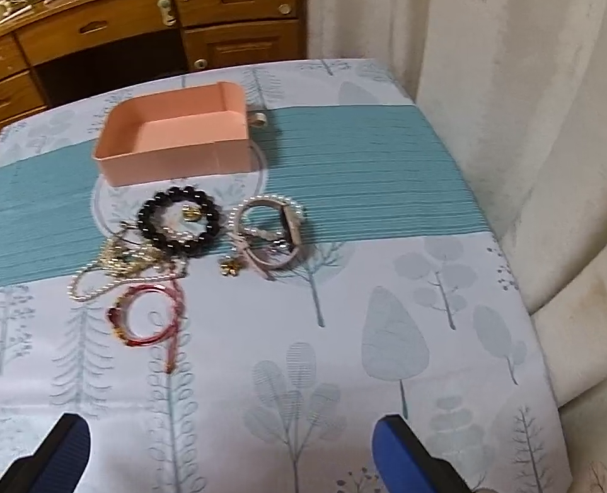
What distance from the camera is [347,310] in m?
0.329

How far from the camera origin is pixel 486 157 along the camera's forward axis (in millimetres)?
403

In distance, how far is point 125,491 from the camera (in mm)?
227

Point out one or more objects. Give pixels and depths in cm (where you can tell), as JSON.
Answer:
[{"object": "red cord bracelet", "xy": [145, 315]}, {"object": "pearl strand", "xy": [104, 281]}, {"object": "empty pink tray", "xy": [177, 142]}, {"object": "wooden desk", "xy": [130, 29], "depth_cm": 91.2}, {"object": "teal band", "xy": [357, 174]}, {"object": "black bead bracelet", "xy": [178, 224]}]

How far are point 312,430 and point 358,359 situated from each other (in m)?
0.070

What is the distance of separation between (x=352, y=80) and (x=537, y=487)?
1.852ft

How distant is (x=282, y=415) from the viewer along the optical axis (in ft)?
0.900

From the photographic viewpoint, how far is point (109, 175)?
0.395 metres

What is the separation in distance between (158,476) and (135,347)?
113mm

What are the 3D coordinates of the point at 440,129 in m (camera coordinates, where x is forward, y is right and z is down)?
(0.478, 0.185, -0.159)

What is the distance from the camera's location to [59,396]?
26.6 centimetres

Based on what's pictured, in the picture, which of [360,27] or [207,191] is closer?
[207,191]

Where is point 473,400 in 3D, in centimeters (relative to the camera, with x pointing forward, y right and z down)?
(28.7, 15.0, 12.1)

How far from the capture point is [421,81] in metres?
0.500

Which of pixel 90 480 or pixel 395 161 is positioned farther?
pixel 395 161

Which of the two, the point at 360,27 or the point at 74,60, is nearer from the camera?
the point at 360,27

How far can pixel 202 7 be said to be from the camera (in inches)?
35.98

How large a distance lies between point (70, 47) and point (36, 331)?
39.82 inches
